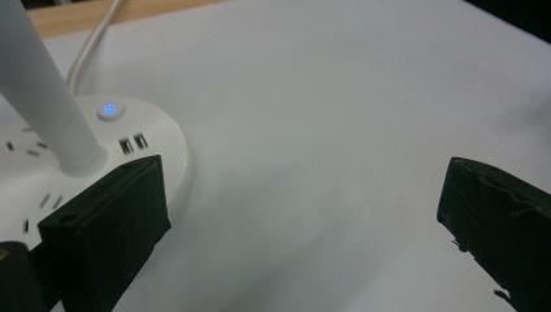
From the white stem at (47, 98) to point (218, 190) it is 0.11 meters.
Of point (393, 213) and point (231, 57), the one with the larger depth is point (231, 57).
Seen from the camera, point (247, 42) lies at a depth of 0.31 meters.
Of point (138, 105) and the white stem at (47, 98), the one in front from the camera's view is the white stem at (47, 98).
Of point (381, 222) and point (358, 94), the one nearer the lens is point (381, 222).
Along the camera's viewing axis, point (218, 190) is 0.20 meters out.
